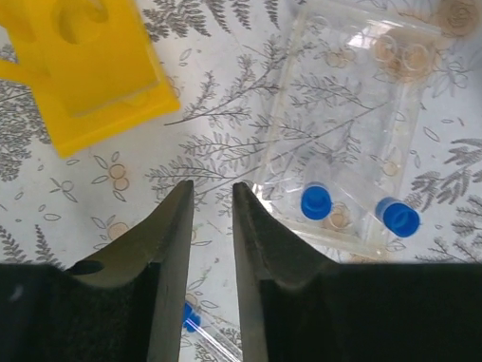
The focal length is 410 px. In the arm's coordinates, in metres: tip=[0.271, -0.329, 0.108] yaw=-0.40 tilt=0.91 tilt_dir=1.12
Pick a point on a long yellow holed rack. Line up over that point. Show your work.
Long yellow holed rack: pixel (87, 66)
Going straight down, the gripper lands at: (204, 175)
Error right in the picture ~ -0.049 m
Error up in the picture ~ 0.046 m
Picture right, in the arm's axes = (cos(yaw), sin(yaw)) = (cos(-0.40), sin(-0.40)) = (0.921, -0.389)
Picture up, in the arm's axes = (-sin(yaw), cos(yaw)) = (0.389, 0.921)
Move = error right * picture right + error up * picture up = -0.049 * (0.921, -0.389) + 0.046 * (0.389, 0.921) = (-0.027, 0.061) m
Target = tip + move = (0.271, -0.329) + (-0.027, 0.061) = (0.244, -0.268) m
Length of the move = sqrt((-0.027)**2 + 0.061**2) = 0.067 m
Lined up to begin with (within 0.02 m)? 0.067 >= 0.02, so no
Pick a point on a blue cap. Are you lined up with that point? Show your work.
Blue cap: pixel (316, 200)
Going straight down, the gripper lands at: (204, 175)
Error right in the picture ~ 0.044 m
Error up in the picture ~ -0.006 m
Picture right, in the arm's axes = (cos(yaw), sin(yaw)) = (cos(-0.40), sin(-0.40)) = (0.921, -0.389)
Picture up, in the arm's axes = (-sin(yaw), cos(yaw)) = (0.389, 0.921)
Move = error right * picture right + error up * picture up = 0.044 * (0.921, -0.389) + (-0.006) * (0.389, 0.921) = (0.038, -0.023) m
Target = tip + move = (0.271, -0.329) + (0.038, -0.023) = (0.309, -0.352) m
Length of the move = sqrt(0.038**2 + (-0.023)**2) = 0.044 m
Lined up (within 0.02 m)? 0.044 >= 0.02, so no
